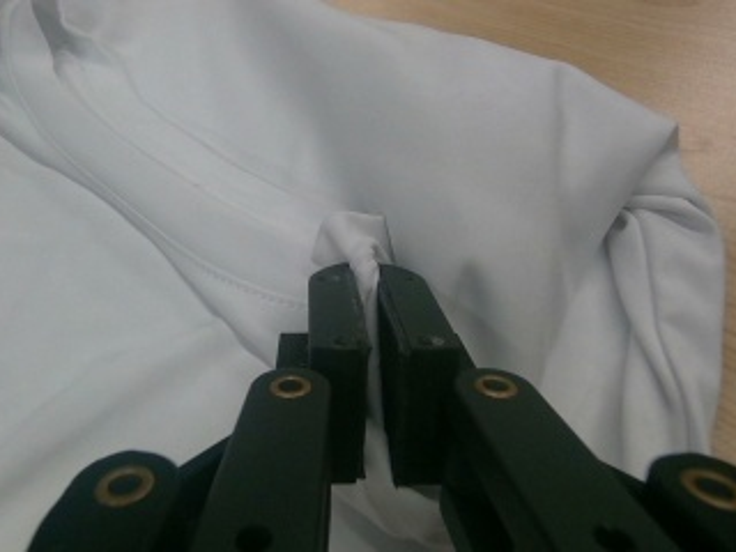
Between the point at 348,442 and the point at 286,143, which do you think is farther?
the point at 286,143

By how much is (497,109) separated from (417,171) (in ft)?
0.063

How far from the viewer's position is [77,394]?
0.292 ft

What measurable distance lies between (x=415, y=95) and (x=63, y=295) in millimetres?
91

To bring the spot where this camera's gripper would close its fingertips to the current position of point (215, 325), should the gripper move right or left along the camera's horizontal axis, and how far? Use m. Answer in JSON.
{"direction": "left", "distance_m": 0.029}

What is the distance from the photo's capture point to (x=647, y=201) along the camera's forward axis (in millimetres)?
104

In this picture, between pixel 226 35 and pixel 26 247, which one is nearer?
pixel 26 247

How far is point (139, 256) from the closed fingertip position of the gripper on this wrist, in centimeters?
5.4

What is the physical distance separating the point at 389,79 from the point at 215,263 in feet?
0.186

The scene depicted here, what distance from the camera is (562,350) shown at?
0.306 feet

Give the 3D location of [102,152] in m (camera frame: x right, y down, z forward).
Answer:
(-0.075, -0.035, 0.134)

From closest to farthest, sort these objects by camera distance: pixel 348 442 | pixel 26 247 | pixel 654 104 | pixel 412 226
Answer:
pixel 348 442 < pixel 412 226 < pixel 26 247 < pixel 654 104

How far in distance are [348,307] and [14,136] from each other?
0.452ft

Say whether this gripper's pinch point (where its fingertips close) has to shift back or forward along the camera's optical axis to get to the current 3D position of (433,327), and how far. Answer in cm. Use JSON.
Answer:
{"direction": "back", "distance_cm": 3.4}

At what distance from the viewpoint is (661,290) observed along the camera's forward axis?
9.5 centimetres

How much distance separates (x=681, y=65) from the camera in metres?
0.156

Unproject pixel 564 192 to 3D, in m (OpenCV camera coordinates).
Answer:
(0.036, -0.016, 0.096)

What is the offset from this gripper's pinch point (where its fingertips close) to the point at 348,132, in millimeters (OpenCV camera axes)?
(-3, -41, 6)

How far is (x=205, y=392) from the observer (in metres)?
0.091

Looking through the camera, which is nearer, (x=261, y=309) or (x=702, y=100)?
(x=261, y=309)

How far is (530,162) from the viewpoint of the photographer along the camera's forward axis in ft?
0.314

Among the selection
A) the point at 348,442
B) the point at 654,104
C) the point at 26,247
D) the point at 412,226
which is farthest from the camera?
the point at 654,104

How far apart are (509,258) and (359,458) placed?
0.143 feet

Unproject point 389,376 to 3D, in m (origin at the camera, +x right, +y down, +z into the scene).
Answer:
(0.003, 0.016, 0.080)

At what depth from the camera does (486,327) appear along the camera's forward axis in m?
0.093

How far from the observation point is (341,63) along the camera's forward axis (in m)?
0.126
